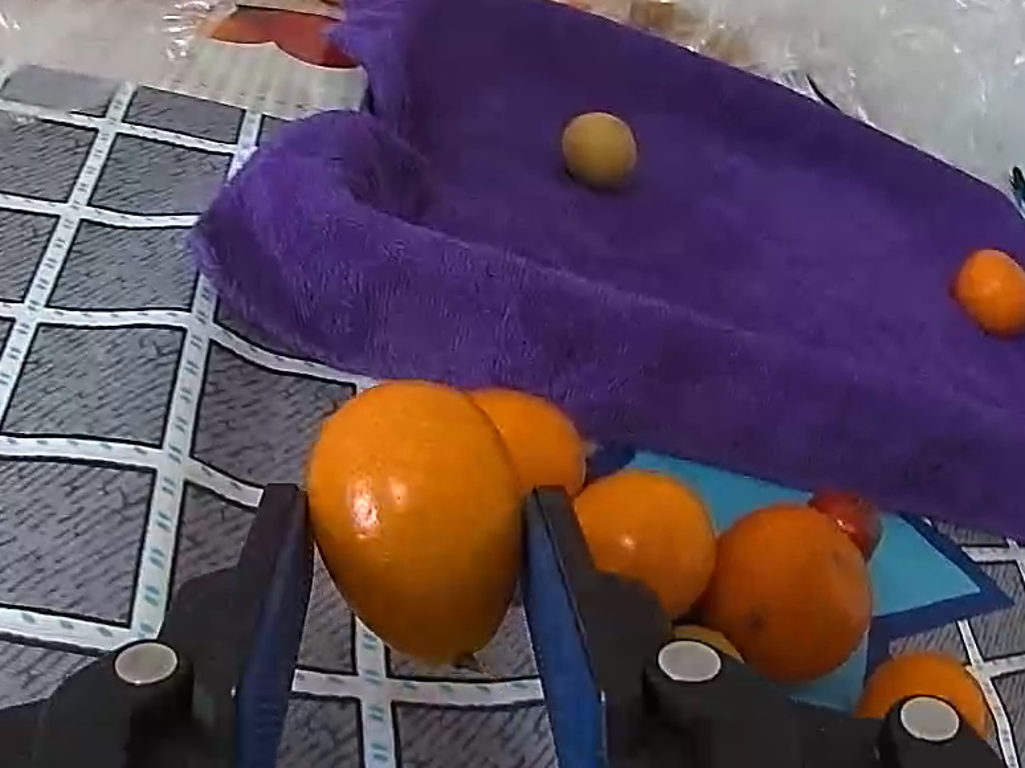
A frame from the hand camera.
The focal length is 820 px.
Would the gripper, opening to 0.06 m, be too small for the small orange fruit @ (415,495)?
nope
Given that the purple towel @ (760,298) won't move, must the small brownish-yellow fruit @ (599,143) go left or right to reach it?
right
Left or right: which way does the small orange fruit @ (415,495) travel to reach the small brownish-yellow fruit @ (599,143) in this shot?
right
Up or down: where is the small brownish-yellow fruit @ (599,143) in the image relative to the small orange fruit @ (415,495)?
up
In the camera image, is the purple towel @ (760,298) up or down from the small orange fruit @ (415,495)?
up
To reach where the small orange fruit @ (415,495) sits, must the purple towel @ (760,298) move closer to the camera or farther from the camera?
closer
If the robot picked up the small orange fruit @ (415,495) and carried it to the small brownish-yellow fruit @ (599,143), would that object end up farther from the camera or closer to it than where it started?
farther
